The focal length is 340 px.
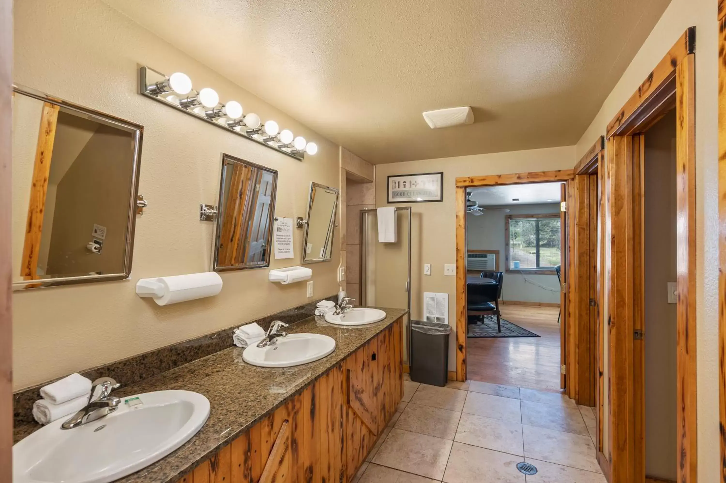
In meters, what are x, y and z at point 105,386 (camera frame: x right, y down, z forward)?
(-0.83, 0.47, 1.10)

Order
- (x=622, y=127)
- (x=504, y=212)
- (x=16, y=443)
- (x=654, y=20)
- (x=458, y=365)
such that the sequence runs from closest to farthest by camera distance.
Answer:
(x=16, y=443), (x=654, y=20), (x=622, y=127), (x=458, y=365), (x=504, y=212)

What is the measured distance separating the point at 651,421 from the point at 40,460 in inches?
100

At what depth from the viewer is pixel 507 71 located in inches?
67.8

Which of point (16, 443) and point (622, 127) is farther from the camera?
point (622, 127)

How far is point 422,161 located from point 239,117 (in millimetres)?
2181

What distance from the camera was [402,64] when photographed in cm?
166

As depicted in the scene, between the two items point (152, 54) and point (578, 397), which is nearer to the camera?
point (152, 54)

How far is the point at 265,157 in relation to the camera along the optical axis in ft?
6.86

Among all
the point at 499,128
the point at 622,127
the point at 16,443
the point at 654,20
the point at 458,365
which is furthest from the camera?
the point at 458,365

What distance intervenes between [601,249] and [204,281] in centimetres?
220

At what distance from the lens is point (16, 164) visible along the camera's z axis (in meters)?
1.03

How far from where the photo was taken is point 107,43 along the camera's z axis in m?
1.27

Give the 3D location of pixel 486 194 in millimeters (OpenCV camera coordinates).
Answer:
(2115, -803, 5855)

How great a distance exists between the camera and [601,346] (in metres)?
2.02

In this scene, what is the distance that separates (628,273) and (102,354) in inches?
94.7

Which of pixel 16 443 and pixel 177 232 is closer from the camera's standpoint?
pixel 16 443

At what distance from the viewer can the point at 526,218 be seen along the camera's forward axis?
7.32 m

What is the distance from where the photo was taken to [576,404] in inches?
113

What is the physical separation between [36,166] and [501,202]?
687 cm

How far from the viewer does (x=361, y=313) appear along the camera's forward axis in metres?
2.76

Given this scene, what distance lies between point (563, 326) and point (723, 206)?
249cm

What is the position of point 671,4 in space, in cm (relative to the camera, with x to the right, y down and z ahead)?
(110, -84, 121)
